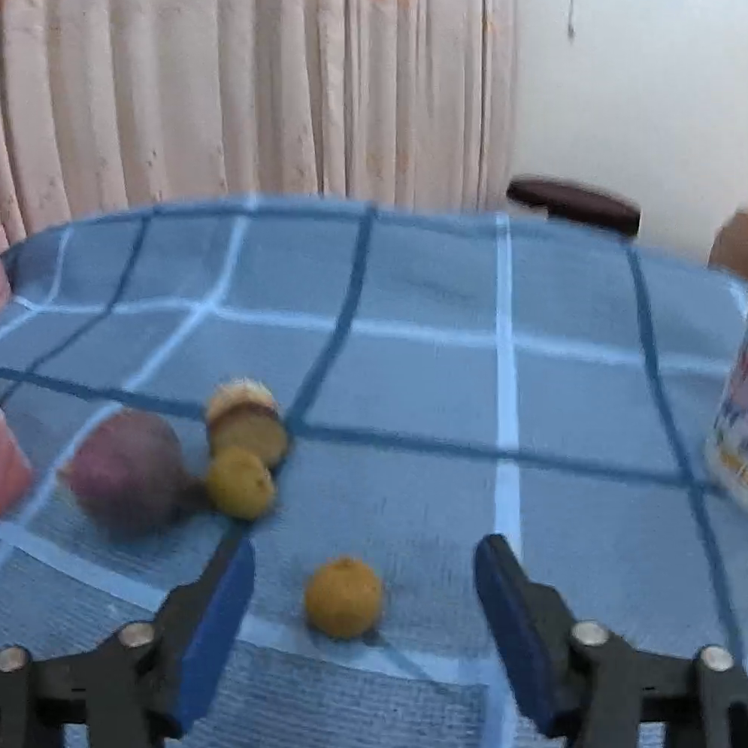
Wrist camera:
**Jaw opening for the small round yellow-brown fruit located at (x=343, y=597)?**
2.5 centimetres.

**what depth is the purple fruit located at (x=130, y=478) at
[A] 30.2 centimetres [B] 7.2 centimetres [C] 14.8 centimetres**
C

